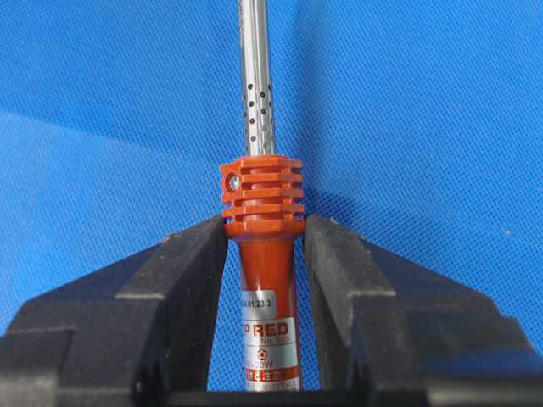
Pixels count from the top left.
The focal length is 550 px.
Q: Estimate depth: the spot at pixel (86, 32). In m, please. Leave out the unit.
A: 0.191
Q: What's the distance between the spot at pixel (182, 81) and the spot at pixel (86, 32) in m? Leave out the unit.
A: 0.039
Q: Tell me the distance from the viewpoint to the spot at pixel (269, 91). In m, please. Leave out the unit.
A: 0.166
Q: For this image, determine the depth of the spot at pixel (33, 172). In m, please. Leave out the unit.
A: 0.181
